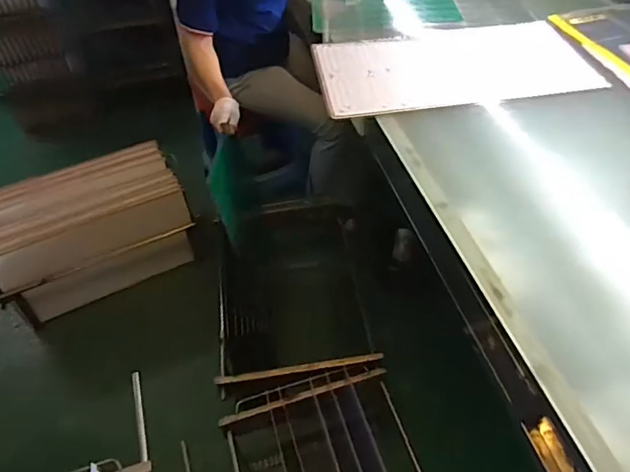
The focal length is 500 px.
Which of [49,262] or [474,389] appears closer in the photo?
[474,389]

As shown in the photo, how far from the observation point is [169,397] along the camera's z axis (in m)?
1.387

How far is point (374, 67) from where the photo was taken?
1.211 metres

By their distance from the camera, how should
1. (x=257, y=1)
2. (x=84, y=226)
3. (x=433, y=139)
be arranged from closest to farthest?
1. (x=433, y=139)
2. (x=257, y=1)
3. (x=84, y=226)

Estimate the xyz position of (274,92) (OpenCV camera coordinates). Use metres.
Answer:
(-0.131, -0.464, 1.623)

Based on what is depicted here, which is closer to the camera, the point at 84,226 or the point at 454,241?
the point at 454,241

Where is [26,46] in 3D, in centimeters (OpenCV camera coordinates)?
(-134.2, -87.8, 232.4)

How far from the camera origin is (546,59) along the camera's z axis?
1.229m

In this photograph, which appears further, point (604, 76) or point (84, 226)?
point (84, 226)

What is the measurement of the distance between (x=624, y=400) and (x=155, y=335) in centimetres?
117.1

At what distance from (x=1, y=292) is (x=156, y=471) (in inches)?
31.45

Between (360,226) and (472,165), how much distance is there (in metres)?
0.651

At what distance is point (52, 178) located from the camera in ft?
5.636

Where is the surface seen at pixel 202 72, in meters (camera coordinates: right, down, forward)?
(-0.324, -0.472, 1.450)

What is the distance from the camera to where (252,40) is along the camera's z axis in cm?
156.4

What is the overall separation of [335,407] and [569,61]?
980mm

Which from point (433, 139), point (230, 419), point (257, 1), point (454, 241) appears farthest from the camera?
point (257, 1)

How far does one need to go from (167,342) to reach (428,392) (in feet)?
2.468

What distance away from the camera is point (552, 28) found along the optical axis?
1.302 metres

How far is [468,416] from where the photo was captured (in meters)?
1.316

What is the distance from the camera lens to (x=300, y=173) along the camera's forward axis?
215.5cm

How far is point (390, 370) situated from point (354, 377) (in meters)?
0.367

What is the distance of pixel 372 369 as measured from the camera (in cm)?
129.8
